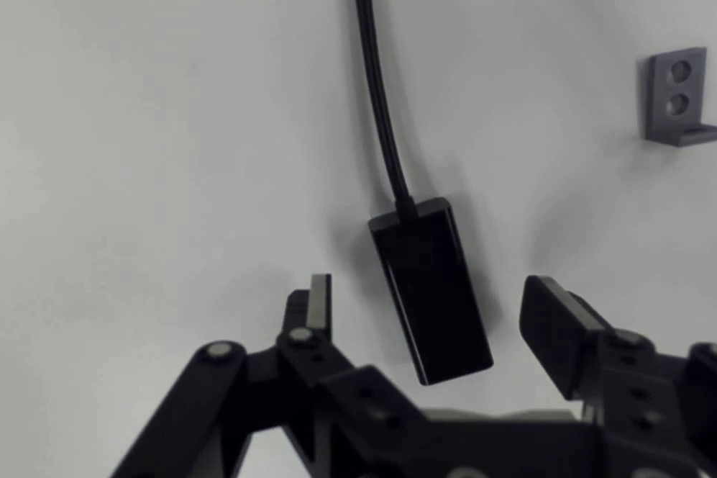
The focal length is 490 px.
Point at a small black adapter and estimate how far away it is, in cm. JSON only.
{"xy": [416, 240], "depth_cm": 16.0}
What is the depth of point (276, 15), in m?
0.152
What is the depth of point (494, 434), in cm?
8.5
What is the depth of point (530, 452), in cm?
8.1
